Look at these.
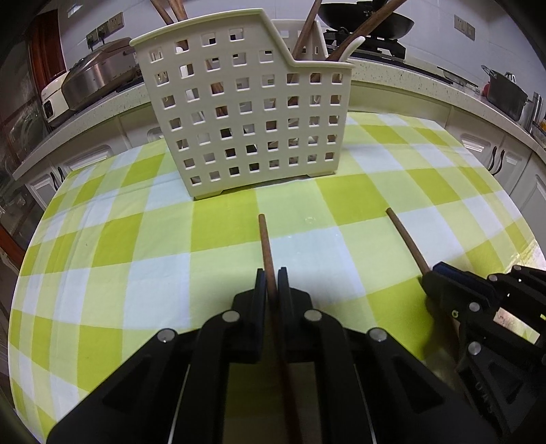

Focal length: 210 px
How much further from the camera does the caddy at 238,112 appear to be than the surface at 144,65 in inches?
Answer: around 1.8 inches
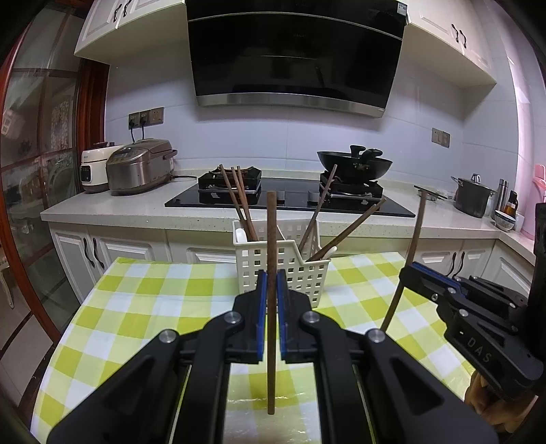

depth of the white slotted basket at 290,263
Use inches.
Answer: around 12.0 inches
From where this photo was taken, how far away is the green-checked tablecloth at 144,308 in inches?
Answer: around 12.7 inches
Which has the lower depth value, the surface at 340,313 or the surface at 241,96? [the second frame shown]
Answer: the surface at 340,313
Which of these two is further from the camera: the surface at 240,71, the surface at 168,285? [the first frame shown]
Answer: the surface at 168,285
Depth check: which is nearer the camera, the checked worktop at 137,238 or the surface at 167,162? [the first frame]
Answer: the checked worktop at 137,238
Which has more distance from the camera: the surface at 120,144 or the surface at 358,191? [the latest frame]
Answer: the surface at 120,144
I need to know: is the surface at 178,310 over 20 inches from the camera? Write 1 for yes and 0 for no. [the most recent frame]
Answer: 0
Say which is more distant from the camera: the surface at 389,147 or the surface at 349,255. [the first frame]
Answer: the surface at 389,147
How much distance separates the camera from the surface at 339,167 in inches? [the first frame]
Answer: around 8.0 inches
